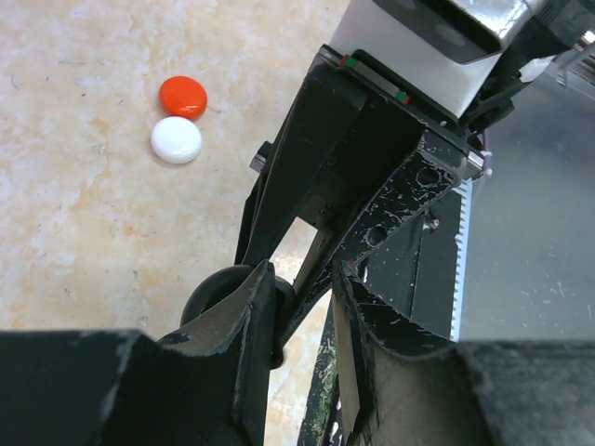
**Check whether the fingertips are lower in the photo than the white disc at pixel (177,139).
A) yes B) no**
A)

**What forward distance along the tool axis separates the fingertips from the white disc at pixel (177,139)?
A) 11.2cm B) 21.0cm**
B)

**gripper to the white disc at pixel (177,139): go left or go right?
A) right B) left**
B)

